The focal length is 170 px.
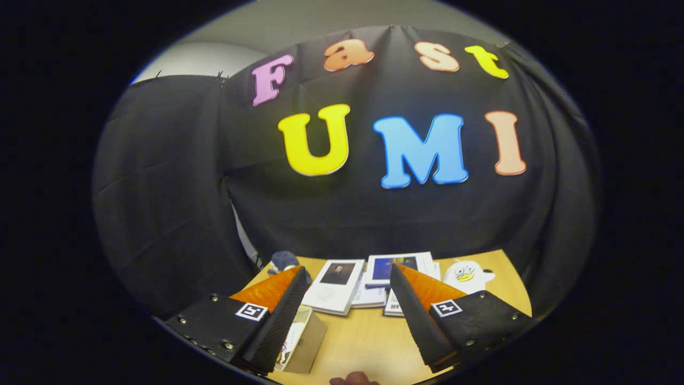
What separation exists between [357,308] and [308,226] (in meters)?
0.50

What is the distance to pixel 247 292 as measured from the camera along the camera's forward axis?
9.1 cm

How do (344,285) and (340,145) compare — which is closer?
(344,285)

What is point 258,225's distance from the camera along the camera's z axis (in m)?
0.96

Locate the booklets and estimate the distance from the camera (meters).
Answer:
[342, 286], 0.502 meters

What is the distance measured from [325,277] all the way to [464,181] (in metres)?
0.67

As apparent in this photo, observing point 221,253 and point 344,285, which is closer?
point 344,285

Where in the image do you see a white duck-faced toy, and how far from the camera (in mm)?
(466, 274), 366 mm

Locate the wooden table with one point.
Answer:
(368,342)

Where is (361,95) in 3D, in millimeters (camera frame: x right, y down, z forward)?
(53, -475, 584)

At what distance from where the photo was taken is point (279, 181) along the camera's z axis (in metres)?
0.81

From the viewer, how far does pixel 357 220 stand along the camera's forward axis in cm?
75.9

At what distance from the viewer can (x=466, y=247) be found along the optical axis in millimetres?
641

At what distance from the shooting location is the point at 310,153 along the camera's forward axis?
0.73m

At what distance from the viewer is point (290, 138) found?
725 mm

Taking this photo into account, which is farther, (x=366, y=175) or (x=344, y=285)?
(x=366, y=175)

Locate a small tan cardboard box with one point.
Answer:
(305, 342)

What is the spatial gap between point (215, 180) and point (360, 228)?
0.93m

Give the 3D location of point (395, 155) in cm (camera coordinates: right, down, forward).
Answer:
(17.8, -19.0, 62.5)

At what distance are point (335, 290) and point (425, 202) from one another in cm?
49.6

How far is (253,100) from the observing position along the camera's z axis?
2.342ft
